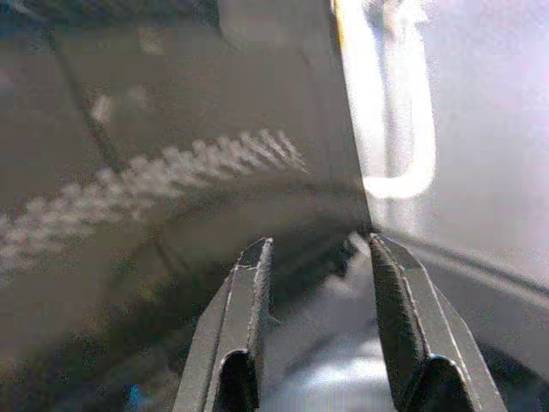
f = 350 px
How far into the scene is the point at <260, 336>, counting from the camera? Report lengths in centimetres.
Looks like 7.8cm.
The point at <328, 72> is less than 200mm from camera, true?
No
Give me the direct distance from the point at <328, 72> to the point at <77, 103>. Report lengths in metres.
Around 0.240m, point to point.
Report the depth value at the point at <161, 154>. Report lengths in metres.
Estimated at 0.285m.
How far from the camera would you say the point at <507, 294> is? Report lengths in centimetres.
Roughly 31.1cm.
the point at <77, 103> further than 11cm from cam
Yes
